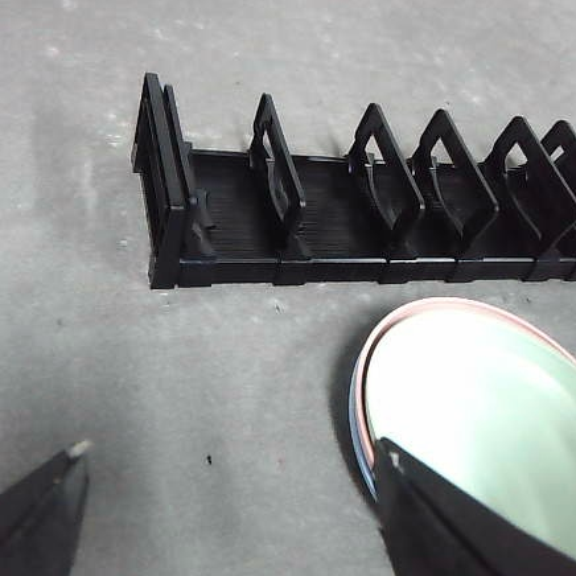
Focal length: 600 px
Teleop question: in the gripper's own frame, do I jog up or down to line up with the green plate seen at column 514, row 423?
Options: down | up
down
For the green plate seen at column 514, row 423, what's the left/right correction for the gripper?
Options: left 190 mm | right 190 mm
right 190 mm
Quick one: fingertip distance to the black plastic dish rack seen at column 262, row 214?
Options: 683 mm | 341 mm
341 mm
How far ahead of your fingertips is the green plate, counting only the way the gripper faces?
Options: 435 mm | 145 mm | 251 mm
251 mm
